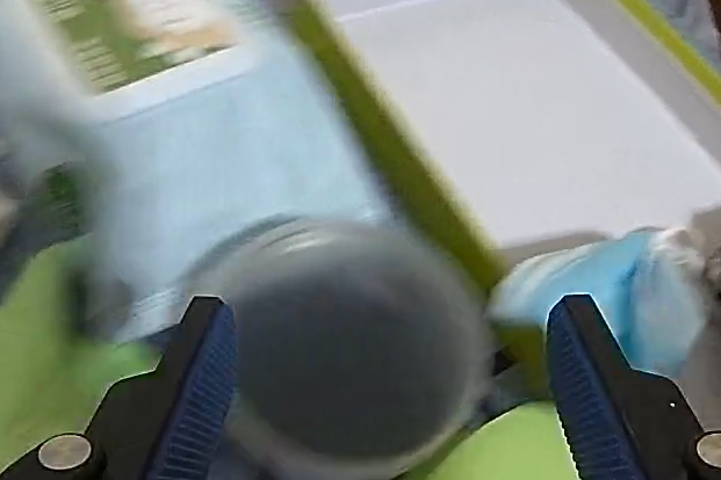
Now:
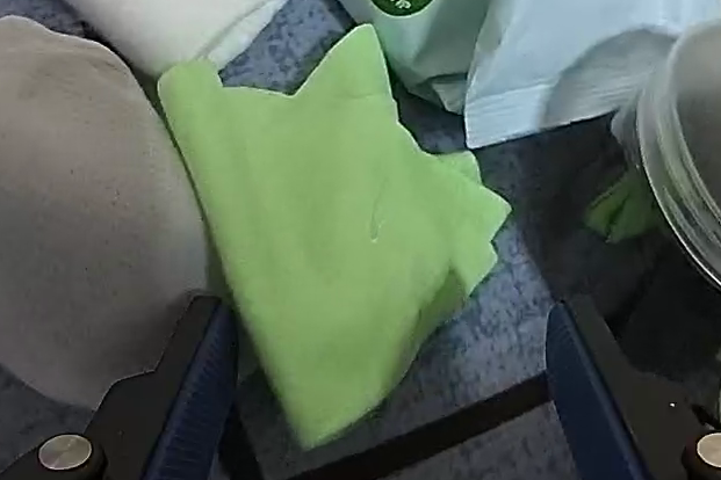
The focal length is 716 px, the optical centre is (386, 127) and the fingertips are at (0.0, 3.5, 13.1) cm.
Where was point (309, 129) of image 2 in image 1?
out of view
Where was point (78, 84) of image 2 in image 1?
out of view
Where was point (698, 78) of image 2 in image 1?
[244, 291]
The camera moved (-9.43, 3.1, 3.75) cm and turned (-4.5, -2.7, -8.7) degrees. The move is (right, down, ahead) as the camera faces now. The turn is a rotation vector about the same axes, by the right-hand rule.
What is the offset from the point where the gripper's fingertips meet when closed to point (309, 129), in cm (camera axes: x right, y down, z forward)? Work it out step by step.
Same point in image 1: out of view, so can't triangulate
Depth by eye ≈ 13.8 cm
Right of the camera = (x - centre x) * depth / focal length = (309 - 386) * 13.8 / 716 = -1.5 cm
Down from the camera = (y - centre y) * depth / focal length = (129 - 127) * 13.8 / 716 = 0.0 cm
Offset = (right, down, depth) - fingertips = (-1.5, 0.0, 13.8) - (0.0, 3.5, 13.1) = (-1.5, -3.5, 0.7) cm
Between the fingers? no
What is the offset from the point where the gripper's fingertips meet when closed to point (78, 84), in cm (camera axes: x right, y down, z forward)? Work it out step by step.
Same point in image 1: out of view, so can't triangulate
Depth by eye ≈ 11.3 cm
Right of the camera ≈ -5.2 cm
Down from the camera ≈ -0.7 cm
Offset = (right, down, depth) - fingertips = (-5.2, -0.7, 11.3) - (0.0, 3.5, 13.1) = (-5.2, -4.2, -1.8) cm
Between the fingers? no
